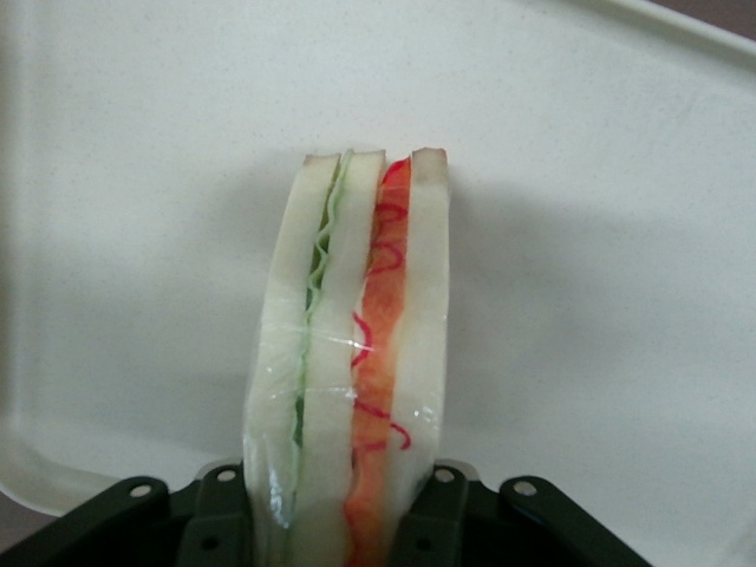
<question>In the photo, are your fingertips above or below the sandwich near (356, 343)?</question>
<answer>below</answer>
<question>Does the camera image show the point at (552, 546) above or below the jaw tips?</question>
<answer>below</answer>
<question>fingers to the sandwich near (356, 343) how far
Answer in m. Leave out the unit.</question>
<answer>0.066</answer>
